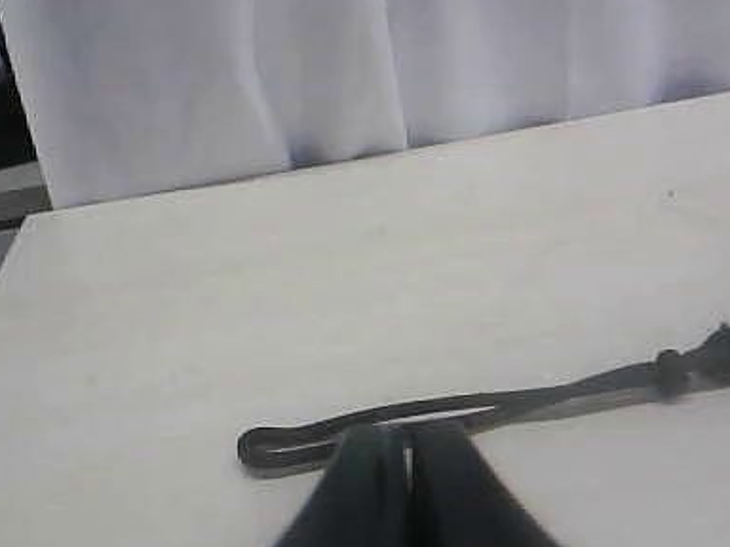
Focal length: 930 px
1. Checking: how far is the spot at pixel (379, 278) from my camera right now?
53.7 cm
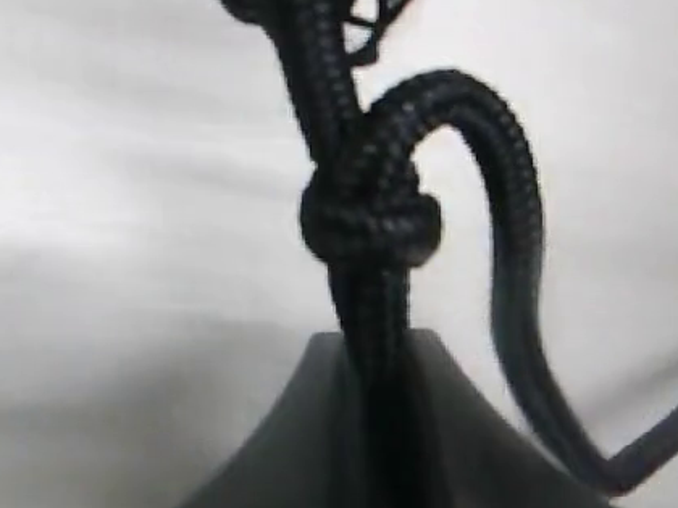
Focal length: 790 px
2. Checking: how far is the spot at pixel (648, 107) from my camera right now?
21.0 cm
